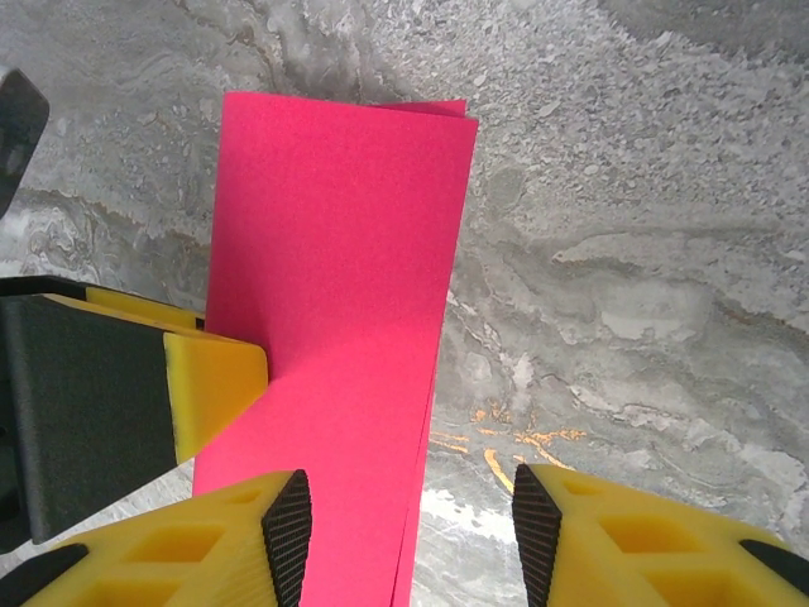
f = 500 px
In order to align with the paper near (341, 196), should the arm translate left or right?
I'm going with left.
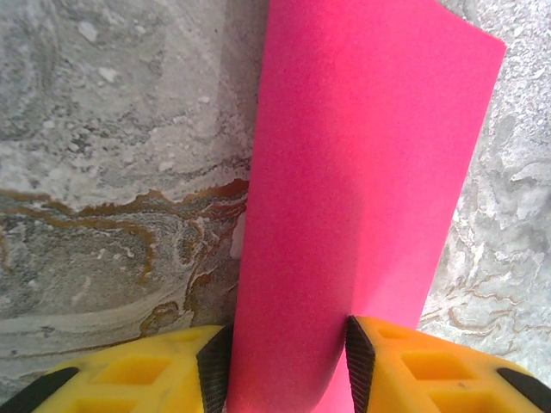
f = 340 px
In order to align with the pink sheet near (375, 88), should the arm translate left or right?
I'm going with right.
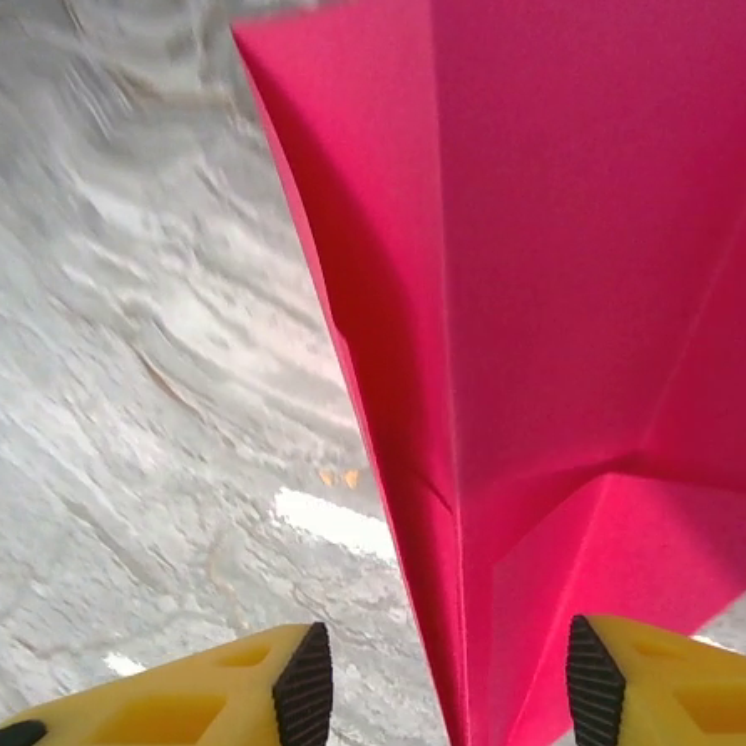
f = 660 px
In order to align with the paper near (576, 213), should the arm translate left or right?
I'm going with right.
